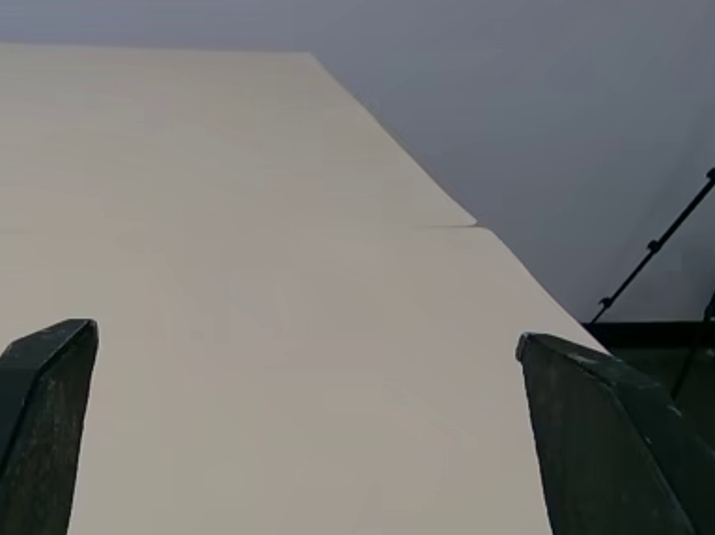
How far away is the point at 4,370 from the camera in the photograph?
0.294 feet

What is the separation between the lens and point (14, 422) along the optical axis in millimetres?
81

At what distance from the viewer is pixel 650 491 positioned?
9.1cm

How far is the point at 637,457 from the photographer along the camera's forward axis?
94 mm

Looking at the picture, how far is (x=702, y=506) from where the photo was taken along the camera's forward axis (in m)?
0.086

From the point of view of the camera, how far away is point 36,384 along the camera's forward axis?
8.8 cm

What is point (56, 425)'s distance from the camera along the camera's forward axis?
3.71 inches

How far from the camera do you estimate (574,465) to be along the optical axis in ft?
0.358
